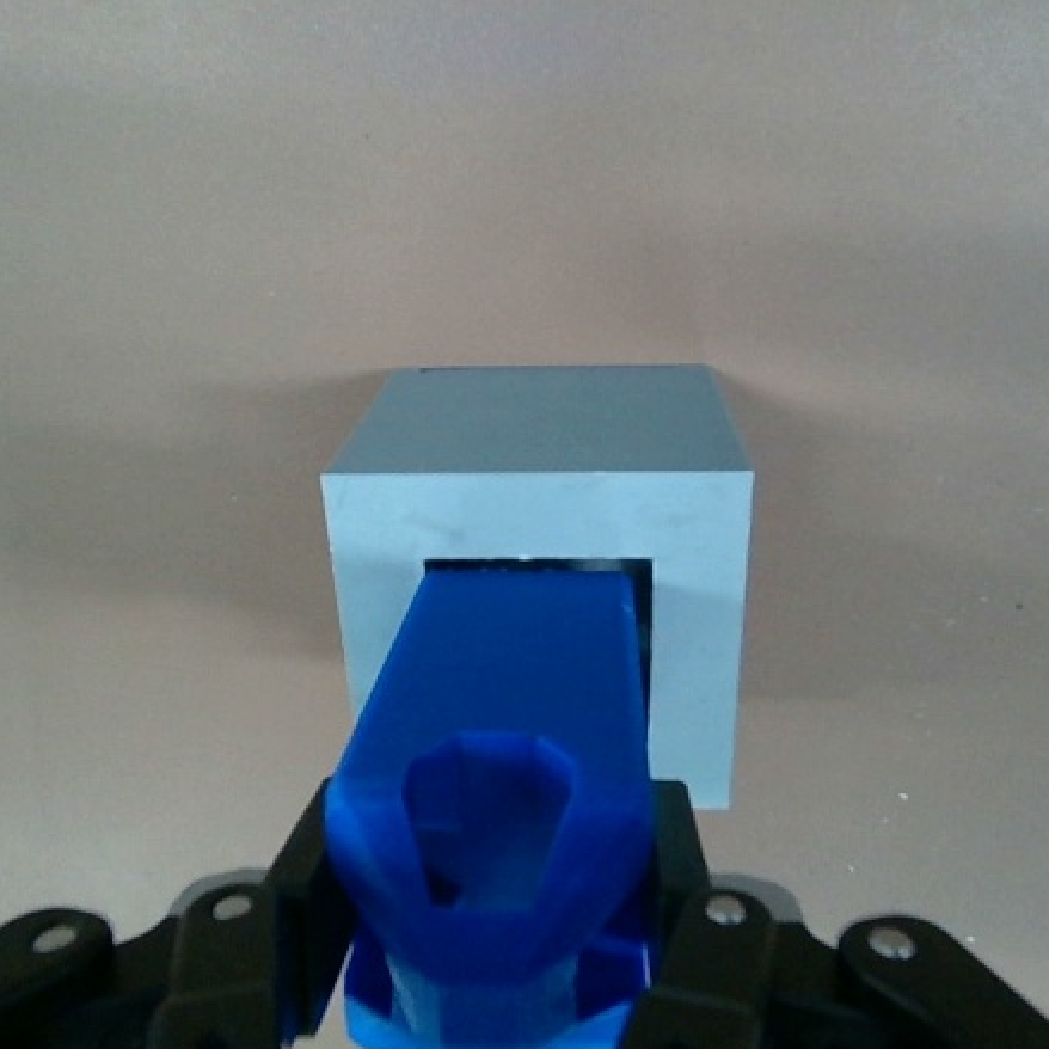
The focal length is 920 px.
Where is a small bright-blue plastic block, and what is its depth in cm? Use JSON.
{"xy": [493, 794], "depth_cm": 14.3}
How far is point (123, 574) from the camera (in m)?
0.289
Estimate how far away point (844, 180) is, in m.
0.240
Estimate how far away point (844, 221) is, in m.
0.244
